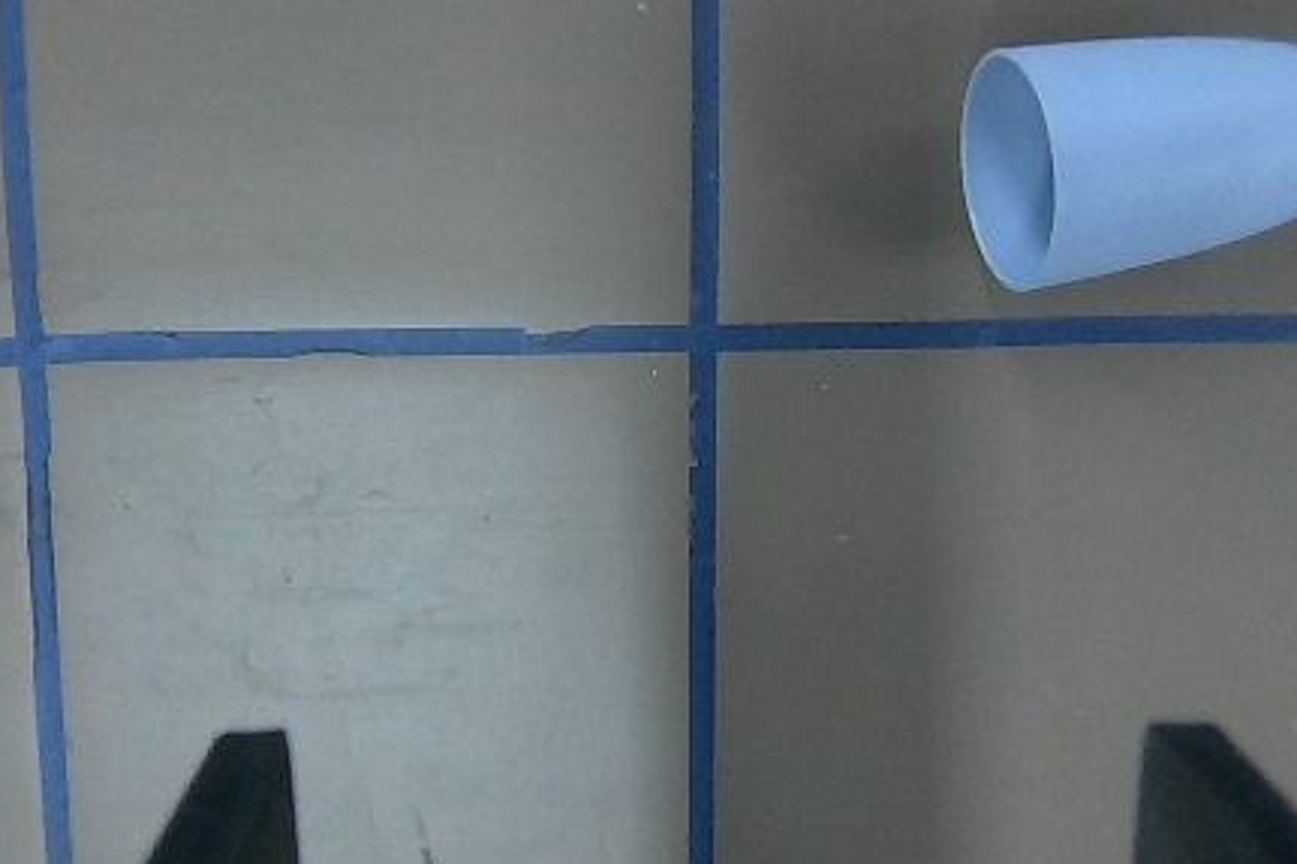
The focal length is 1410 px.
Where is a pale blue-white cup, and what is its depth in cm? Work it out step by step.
Location: (1114, 155)
Edge pixels: (1151, 39), (1168, 258)
Apparent size = √((1168 - 1151)² + (258 - 39)²) = 220 px
Actual size ≈ 6.9 cm
Distance = focal length · actual size / apparent size = 1410 · 6.9 / 220 = 44.2 cm
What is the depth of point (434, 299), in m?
0.500
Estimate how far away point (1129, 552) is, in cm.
51.4
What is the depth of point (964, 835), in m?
0.528
